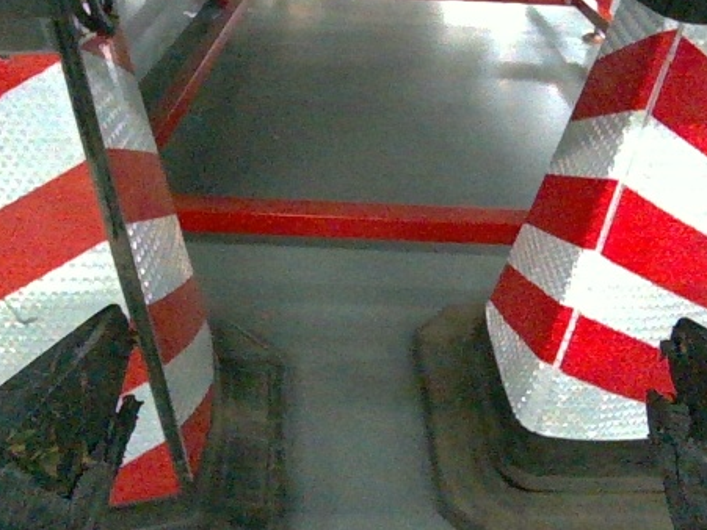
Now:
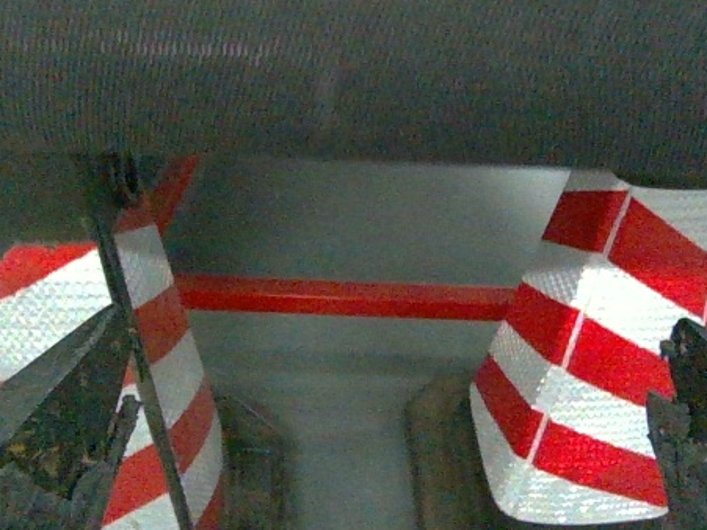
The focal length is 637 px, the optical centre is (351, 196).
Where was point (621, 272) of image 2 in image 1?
[667, 131]
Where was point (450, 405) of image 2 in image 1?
[463, 332]
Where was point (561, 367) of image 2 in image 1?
[595, 251]
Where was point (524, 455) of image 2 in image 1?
[550, 360]
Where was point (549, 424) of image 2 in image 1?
[579, 320]
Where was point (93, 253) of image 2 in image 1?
[55, 67]
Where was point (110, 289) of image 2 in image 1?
[76, 117]
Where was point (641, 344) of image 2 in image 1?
[688, 220]
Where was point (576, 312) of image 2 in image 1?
[613, 184]
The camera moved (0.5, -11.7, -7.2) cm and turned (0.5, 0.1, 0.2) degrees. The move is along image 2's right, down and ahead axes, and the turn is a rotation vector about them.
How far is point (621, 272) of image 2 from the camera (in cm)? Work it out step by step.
In image 1: (667, 131)
Lens distortion: small
With the camera's turn undone = (667, 131) rotated by (-0.5, -0.1, -0.2) degrees = (665, 136)
Disparity in y = 136 − 272 = -136 px
Pixels from centre = 136 − 196 = -60 px
Depth = (focal length × move down − pixels from centre × move ahead) / disparity = (637 × (-11.7) − (-60) × (-7.2)) / (-136) = (-7452.9 − 432) / (-136) = -7884.9 / (-136) = 58.0 cm
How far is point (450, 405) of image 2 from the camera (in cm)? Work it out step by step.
In image 1: (463, 332)
Lens distortion: small
With the camera's turn undone = (463, 332) rotated by (-0.5, -0.1, -0.2) degrees = (463, 337)
Disparity in y = 337 − 405 = -68 px
Pixels from centre = 337 − 196 = 141 px
Depth = (focal length × move down − pixels from centre × move ahead) / disparity = (637 × (-11.7) − 141 × (-7.2)) / (-68) = (-7452.9 − (-1015.2)) / (-68) = -6437.7 / (-68) = 94.7 cm
